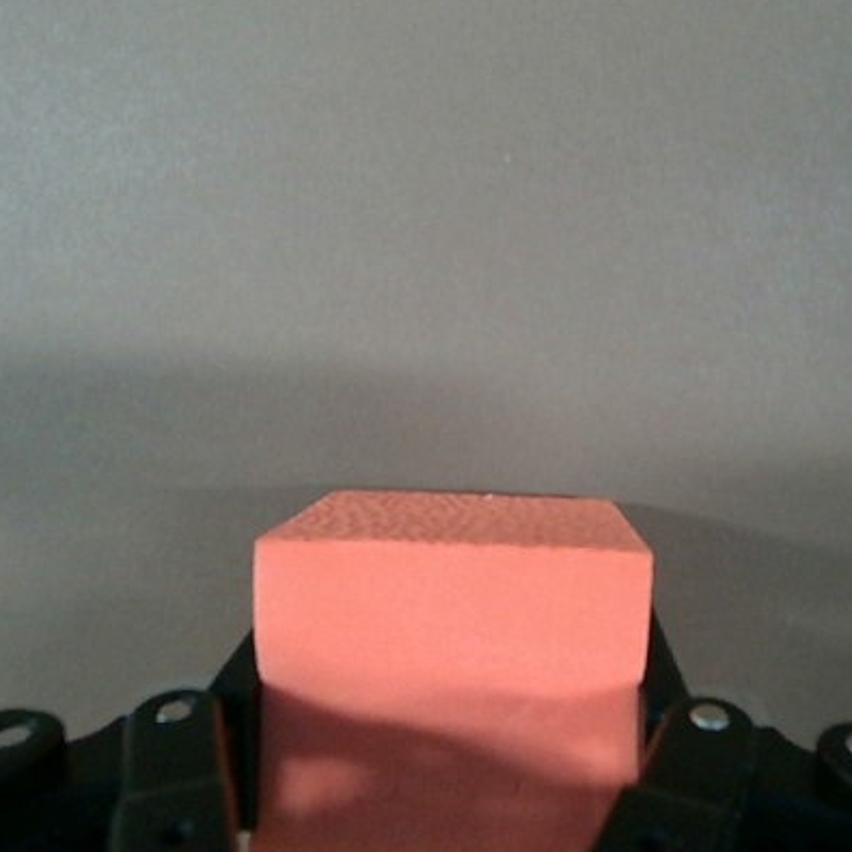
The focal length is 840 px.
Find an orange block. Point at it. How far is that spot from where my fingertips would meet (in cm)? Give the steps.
Where the fingertips would meet: at (463, 659), depth ≈ 16.4 cm
Orange block: at (454, 641), depth ≈ 12.4 cm
Ahead = object depth - fingertip depth = 12.4 - 16.4 = -4.0 cm
Right of the fingertips ≈ 0.1 cm
Down from the fingertips ≈ -1.8 cm
Distance = √(ahead² + right² + down²) = √((-4.0)² + 0.1² + (-1.8)²) = 4.4 cm
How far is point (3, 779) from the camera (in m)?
0.099
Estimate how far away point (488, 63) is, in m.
0.191
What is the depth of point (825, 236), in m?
0.188
